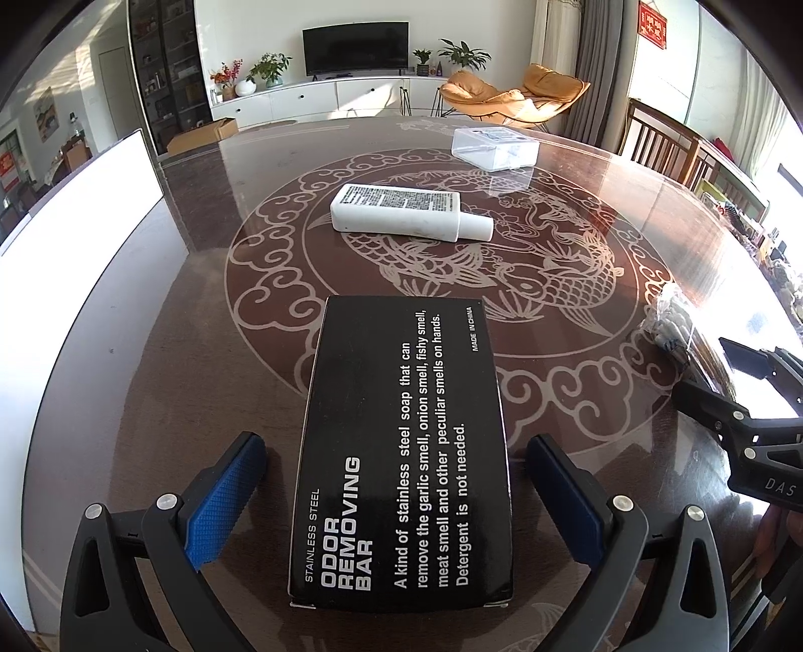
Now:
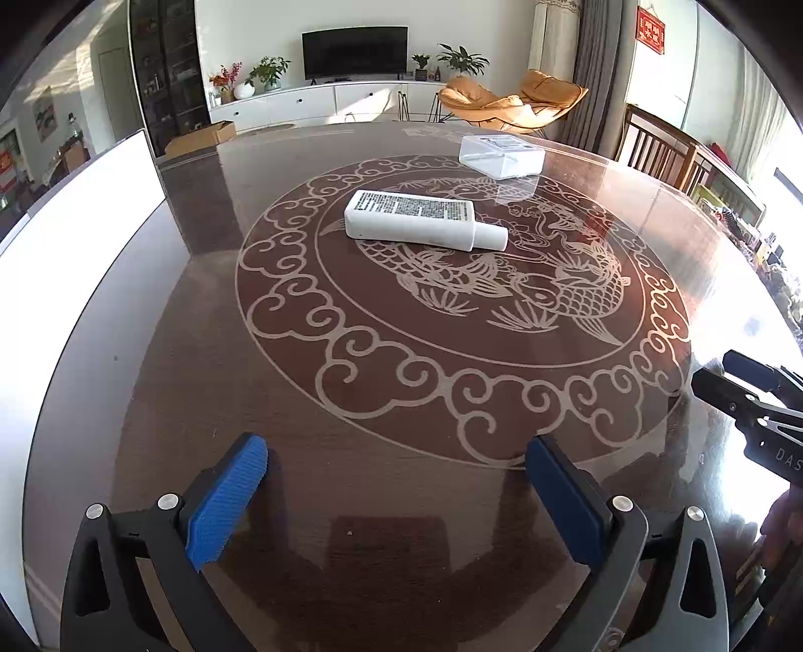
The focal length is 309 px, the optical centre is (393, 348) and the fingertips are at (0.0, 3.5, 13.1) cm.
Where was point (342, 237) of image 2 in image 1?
[329, 230]
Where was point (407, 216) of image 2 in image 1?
[392, 209]
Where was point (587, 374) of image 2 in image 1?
[573, 365]
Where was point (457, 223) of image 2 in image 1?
[442, 214]
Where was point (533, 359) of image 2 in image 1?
[515, 349]
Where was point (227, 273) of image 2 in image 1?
[221, 267]
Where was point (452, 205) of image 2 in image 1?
[438, 197]
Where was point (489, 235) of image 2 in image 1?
[474, 226]
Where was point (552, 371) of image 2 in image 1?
[535, 361]
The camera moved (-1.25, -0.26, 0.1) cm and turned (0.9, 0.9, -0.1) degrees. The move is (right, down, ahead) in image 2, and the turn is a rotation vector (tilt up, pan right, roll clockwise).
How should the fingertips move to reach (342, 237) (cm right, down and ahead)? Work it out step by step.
Same point in image 1: (329, 230)
Lens distortion: too large to triangulate
Estimated depth ≈ 19.7 cm
Right of the camera ≈ -3.4 cm
Down from the camera ≈ -7.4 cm
From the fingertips = (right, down, depth) − fingertips = (-3.4, -7.4, 19.7) − (0.0, 3.5, 13.1) = (-3.4, -10.9, 6.6) cm
Between the fingers? no
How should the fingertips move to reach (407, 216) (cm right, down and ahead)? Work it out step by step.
Same point in image 1: (392, 209)
Lens distortion: small
Corrected for the turn = (392, 209) rotated by (-0.9, -0.9, 0.1) degrees = (387, 215)
Disparity in x = 387 − 407 = -20 px
Pixels from centre = 387 − 393 = -6 px
Depth = (focal length × move right − pixels from centre × move ahead) / disparity = (309 × (-1.25) − (-6) × 0.1) / (-20) = (-386.25 − (-0.6)) / (-20) = -385.65 / (-20) = 19.3 cm
Right of the camera ≈ 0.9 cm
Down from the camera ≈ -8.7 cm
From the fingertips = (right, down, depth) − fingertips = (0.9, -8.7, 19.3) − (0.0, 3.5, 13.1) = (0.9, -12.2, 6.2) cm
Between the fingers? no
